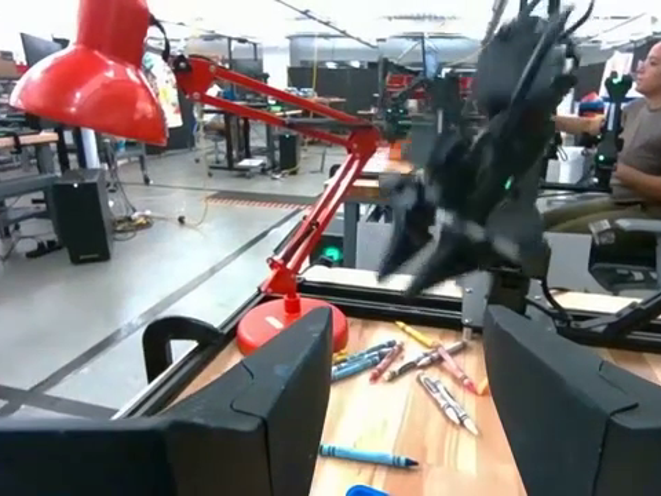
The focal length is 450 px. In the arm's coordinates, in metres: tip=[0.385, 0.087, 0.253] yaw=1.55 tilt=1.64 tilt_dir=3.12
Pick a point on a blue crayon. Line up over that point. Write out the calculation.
Blue crayon: pixel (382, 459)
Where the gripper would land: below the image
Offset right in the image ≈ 0.005 m
Offset up in the image ≈ 0.237 m
Image right, in the arm's axes = (cos(yaw), sin(yaw)) = (cos(1.55), sin(1.55)) = (0.021, 1.000)
Image up, in the arm's axes = (-sin(yaw), cos(yaw)) = (-1.000, 0.021)
Move = offset right · image right + offset up · image up = 0.005 · (0.021, 1.000) + 0.237 · (-1.000, 0.021) = (-0.237, 0.010) m
Target = tip + move = (0.385, 0.087) + (-0.237, 0.010) = (0.148, 0.097) m
Length of the move = √((-0.237)² + 0.010²) = 0.237 m
Lined up already (within 0.02 m)? 0.237 ≥ 0.02, so no
